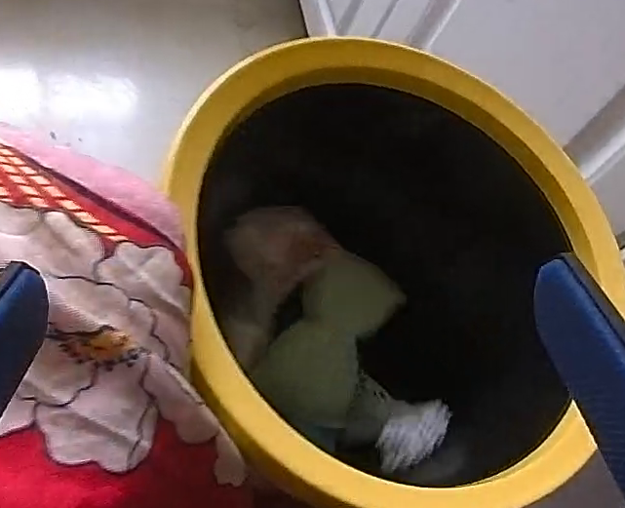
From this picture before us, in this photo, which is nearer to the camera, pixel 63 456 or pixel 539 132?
pixel 63 456

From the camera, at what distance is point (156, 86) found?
0.925 metres

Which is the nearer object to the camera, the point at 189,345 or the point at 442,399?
the point at 189,345

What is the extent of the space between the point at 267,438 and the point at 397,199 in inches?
10.00

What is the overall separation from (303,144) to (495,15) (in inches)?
10.36

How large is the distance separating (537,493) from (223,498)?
0.139 m

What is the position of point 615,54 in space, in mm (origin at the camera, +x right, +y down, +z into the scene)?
(226, -135, 385)

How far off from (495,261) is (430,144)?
9.6cm

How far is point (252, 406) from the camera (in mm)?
226

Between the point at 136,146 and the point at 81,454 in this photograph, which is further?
the point at 136,146

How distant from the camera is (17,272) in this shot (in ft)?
0.343

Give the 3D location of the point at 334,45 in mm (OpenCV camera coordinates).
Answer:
(14, -120, 332)

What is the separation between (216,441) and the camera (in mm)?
199

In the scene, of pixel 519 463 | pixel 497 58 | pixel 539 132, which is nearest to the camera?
pixel 519 463

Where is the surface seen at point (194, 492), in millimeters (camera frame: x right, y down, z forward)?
(-38, 83, 191)

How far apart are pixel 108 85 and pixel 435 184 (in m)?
0.667

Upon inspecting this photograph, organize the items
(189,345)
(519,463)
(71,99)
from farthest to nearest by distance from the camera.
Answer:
(71,99)
(519,463)
(189,345)

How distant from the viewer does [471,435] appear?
0.369 meters

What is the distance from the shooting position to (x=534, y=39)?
0.462 meters

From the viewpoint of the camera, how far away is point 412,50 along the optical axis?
355 mm

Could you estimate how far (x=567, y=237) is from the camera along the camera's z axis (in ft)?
1.181

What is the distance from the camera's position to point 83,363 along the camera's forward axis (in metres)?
0.165

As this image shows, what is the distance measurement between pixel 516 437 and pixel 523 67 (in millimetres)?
316
